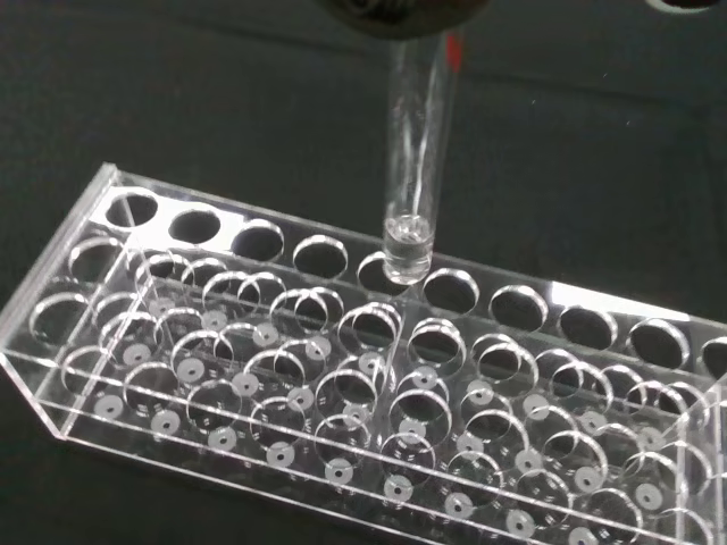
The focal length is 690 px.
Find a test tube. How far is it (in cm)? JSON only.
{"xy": [412, 169], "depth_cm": 18.9}
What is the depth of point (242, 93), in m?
0.398
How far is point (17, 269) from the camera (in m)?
0.320
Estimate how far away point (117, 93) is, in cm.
39.1
